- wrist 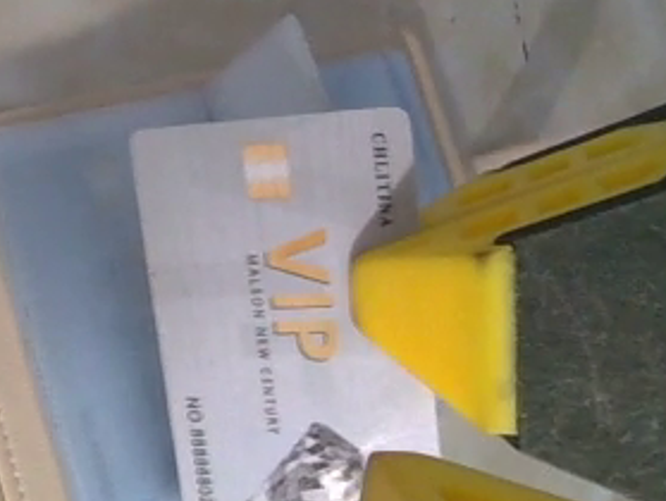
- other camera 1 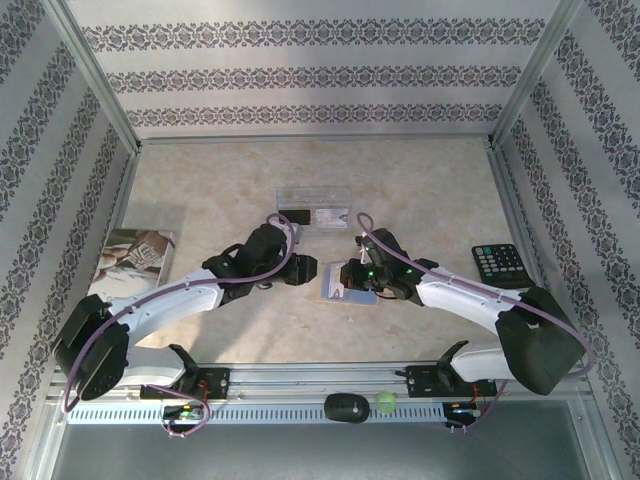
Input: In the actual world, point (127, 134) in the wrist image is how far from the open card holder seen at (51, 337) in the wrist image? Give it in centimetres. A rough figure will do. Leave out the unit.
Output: 5
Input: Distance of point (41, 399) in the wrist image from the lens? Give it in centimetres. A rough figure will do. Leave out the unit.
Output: 20
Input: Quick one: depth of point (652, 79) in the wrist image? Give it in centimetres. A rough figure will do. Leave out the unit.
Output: 37
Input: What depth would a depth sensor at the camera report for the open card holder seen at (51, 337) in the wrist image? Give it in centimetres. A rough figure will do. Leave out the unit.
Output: 21
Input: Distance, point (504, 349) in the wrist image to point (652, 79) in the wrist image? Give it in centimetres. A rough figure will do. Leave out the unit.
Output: 25
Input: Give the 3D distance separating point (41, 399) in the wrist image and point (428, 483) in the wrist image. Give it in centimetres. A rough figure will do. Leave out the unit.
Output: 14
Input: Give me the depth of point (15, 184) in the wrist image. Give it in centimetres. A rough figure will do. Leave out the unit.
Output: 21
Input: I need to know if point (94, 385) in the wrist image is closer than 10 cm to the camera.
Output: No
